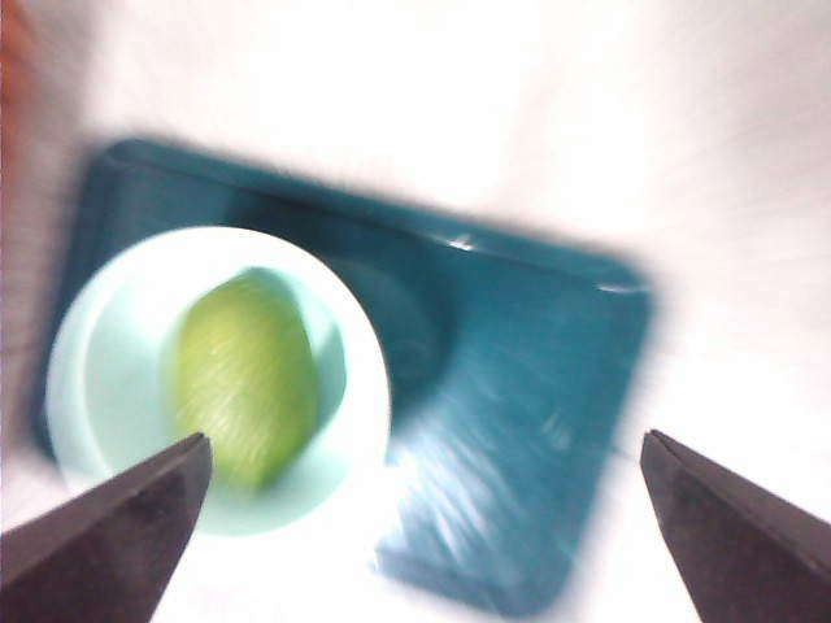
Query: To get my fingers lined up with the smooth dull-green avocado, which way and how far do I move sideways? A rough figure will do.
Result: 6 centimetres left
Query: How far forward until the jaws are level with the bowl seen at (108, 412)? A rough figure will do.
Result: 8 centimetres
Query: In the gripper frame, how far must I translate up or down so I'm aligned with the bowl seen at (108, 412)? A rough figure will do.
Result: 4 centimetres down
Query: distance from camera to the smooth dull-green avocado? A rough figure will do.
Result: 20 centimetres
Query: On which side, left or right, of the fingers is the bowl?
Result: left
